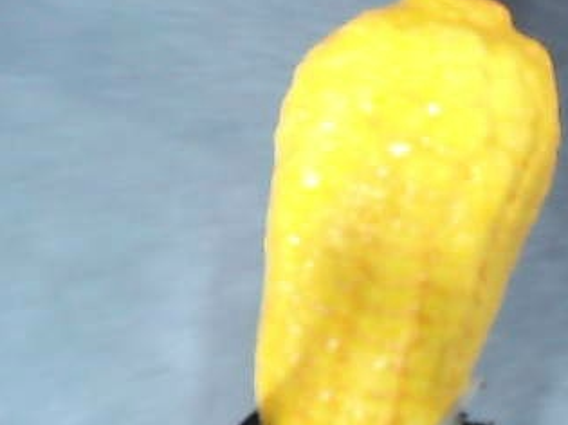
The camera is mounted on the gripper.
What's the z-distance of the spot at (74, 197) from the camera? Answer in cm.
17.5

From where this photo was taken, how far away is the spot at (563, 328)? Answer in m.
0.153

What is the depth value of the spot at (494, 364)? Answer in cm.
15.7

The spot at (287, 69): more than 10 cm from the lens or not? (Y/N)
Y.

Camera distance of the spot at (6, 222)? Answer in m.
0.180

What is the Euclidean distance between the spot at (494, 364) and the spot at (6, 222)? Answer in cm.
10.7

